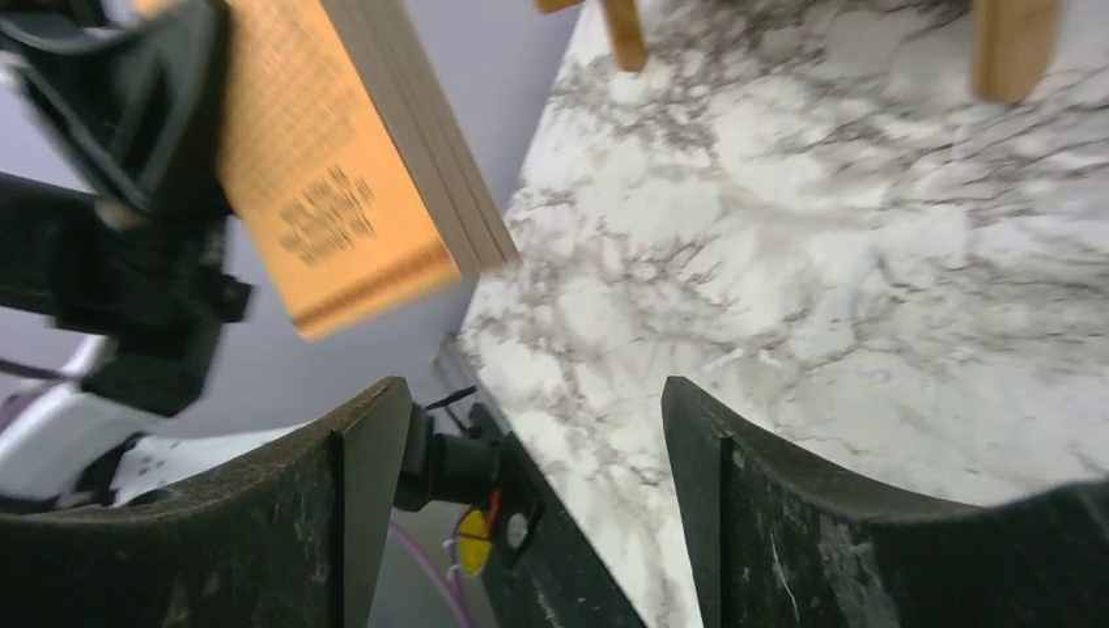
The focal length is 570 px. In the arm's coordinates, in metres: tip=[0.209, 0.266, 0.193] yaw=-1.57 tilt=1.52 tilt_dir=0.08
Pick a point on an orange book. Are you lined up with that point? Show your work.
Orange book: pixel (356, 189)
Where the gripper would land, going straight down: (917, 494)
Offset right in the picture ≈ -0.014 m
Offset up in the picture ≈ 0.057 m
Picture right, in the arm's axes = (cos(yaw), sin(yaw)) = (cos(-1.57), sin(-1.57)) = (0.001, -1.000)
Picture up, in the arm's axes = (-sin(yaw), cos(yaw)) = (1.000, 0.001)
Move = offset right * picture right + offset up * picture up = -0.014 * (0.001, -1.000) + 0.057 * (1.000, 0.001) = (0.057, 0.014) m
Target = tip + move = (0.209, 0.266) + (0.057, 0.014) = (0.266, 0.280) m
Length of the move = sqrt(0.057^2 + 0.014^2) = 0.059 m
Lined up (within 0.02 m)? 0.059 >= 0.02, so no
